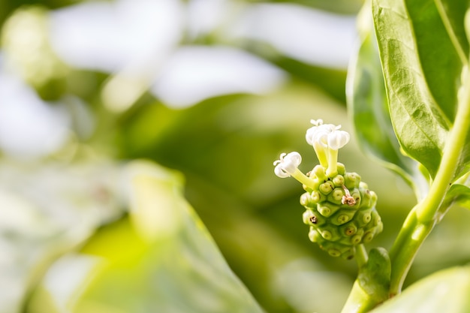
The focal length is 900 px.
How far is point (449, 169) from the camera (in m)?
0.283
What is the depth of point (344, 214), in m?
0.295
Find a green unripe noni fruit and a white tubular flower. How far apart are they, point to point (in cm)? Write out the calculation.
Green unripe noni fruit: pixel (341, 213), depth ≈ 29.6 cm
White tubular flower: pixel (326, 143), depth ≈ 30.0 cm
Offset in the image plane ≈ 2.3 cm
Depth offset = 30.0 - 29.6 = 0.4 cm
Straight-line distance = sqrt(offset in the image plane^2 + depth offset^2) = sqrt(2.3^2 + 0.4^2) = 2.3 cm
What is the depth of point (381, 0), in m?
0.289
